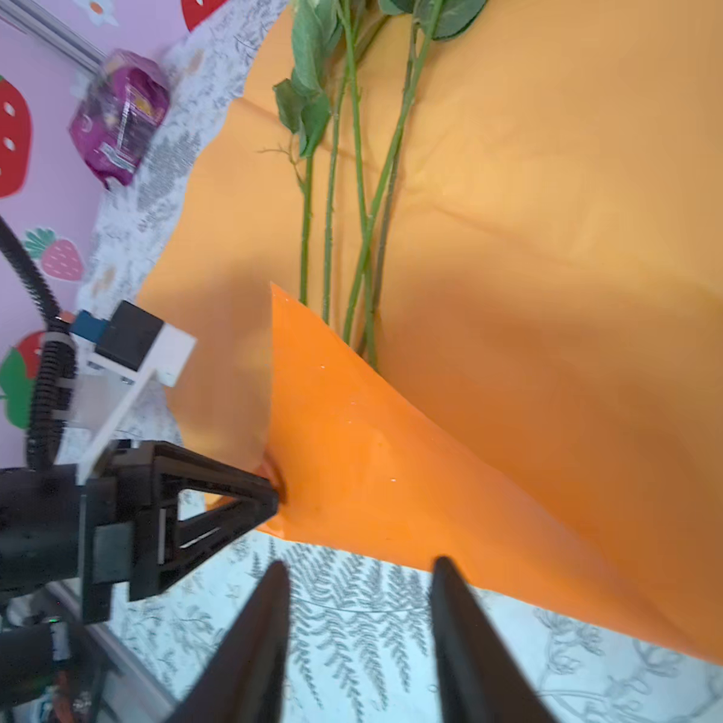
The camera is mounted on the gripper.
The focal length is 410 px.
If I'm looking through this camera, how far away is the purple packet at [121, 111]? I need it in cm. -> 53.7
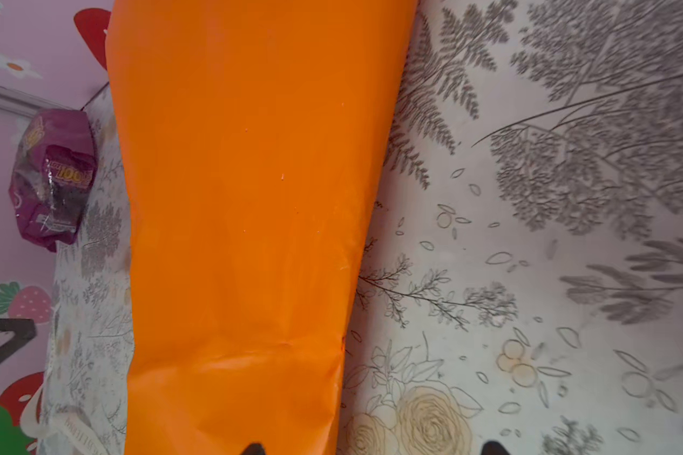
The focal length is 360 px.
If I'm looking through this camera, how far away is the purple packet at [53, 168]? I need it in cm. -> 49.1
